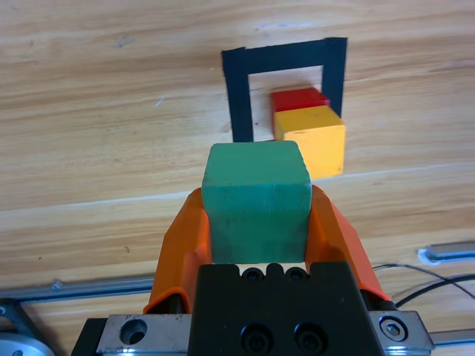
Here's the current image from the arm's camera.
Do you know how wide the teal-green cube at pixel x=256, y=188 is? Use centimeters.
roughly 4.1 cm
Compare the depth of the teal-green cube at pixel x=256, y=188 and the yellow cube at pixel x=315, y=127. Which is farther?
The yellow cube sits farther back.
